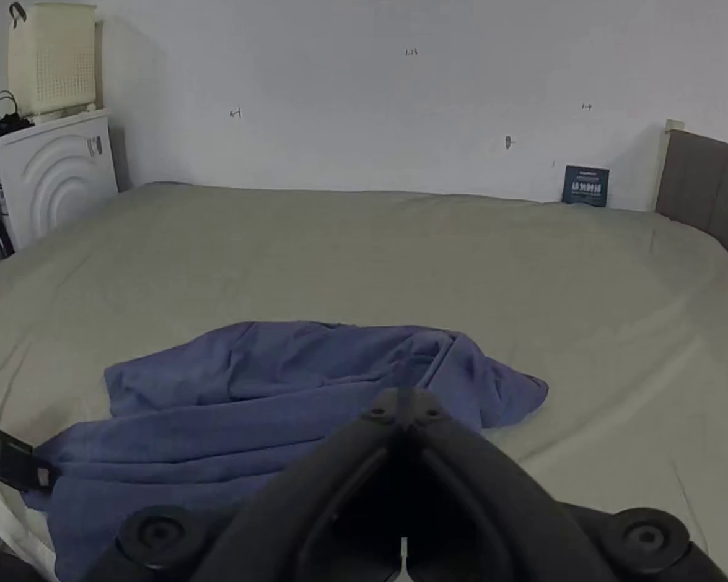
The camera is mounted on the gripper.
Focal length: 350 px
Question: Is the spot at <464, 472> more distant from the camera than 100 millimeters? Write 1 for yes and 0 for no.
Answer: 0

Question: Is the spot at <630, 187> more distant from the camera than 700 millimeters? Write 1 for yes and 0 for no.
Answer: 1

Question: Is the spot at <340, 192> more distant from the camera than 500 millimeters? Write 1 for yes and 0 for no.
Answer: 1

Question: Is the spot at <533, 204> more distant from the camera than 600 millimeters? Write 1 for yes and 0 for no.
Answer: 1

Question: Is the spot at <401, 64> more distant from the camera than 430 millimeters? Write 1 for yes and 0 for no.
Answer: 1

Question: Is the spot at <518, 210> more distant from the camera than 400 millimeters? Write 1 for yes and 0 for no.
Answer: 1

